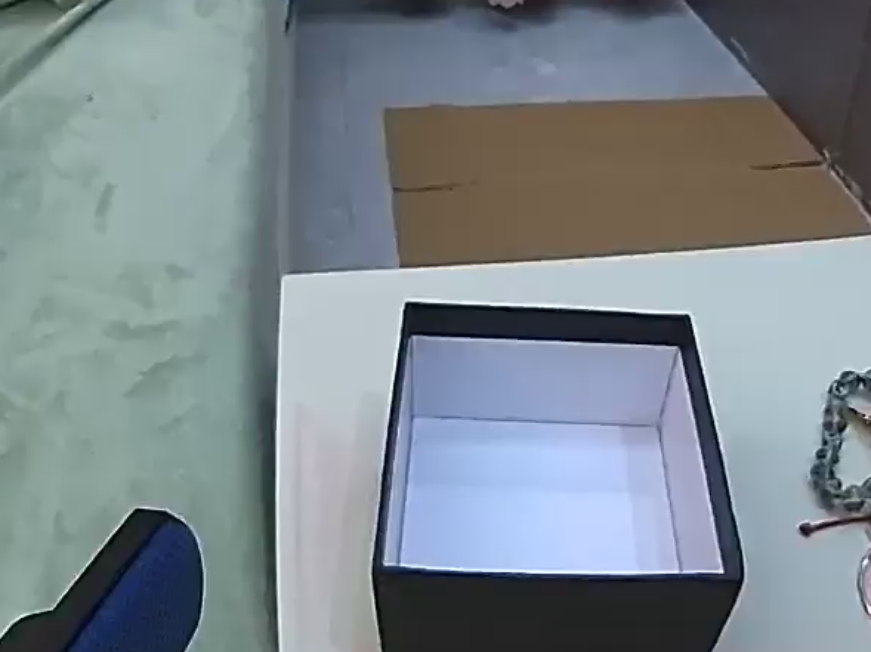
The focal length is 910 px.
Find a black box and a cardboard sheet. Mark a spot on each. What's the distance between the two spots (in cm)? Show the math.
Black box: pixel (552, 515), depth ≈ 31.6 cm
Cardboard sheet: pixel (642, 175), depth ≈ 133.7 cm
Difference in the image plane ≈ 23.6 cm
Depth difference = 133.7 - 31.6 = 102.1 cm
Distance = √(difference in the image plane² + depth difference²) = √(23.6² + 102.1²) = 104.8 cm
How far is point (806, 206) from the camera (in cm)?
130.0
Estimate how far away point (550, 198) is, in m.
1.26
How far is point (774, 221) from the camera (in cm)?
126.3
